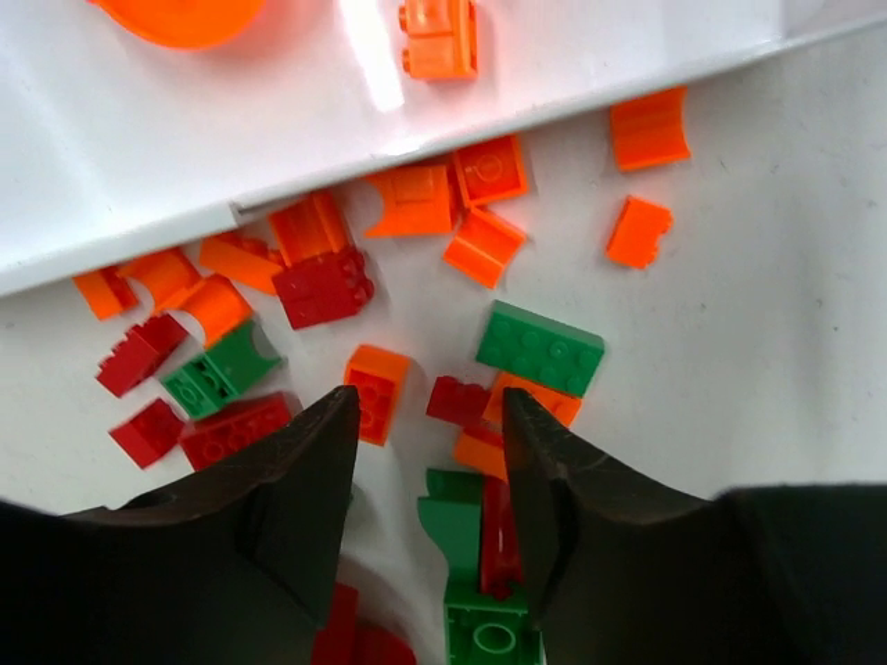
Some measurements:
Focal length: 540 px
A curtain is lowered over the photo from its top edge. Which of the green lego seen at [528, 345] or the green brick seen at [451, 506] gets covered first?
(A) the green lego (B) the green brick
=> A
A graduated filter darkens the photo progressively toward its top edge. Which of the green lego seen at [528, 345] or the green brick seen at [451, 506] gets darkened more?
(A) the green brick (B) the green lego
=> B
